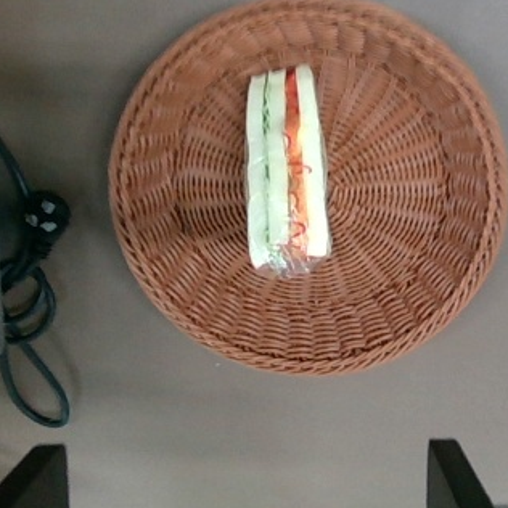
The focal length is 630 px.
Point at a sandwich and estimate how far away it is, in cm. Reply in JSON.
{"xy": [286, 166], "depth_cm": 41.2}
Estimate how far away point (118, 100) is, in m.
0.487
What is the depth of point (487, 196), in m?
0.462
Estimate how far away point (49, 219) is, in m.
0.488
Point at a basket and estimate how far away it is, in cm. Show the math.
Location: (413, 188)
Edge pixels: (110, 185), (507, 185)
Span in the image = 507 − 110 = 397 px
Real span ≈ 29.0 cm
Distance = focal length × real span / span in the image = 630 × 29.0 / 397 = 46.0 cm
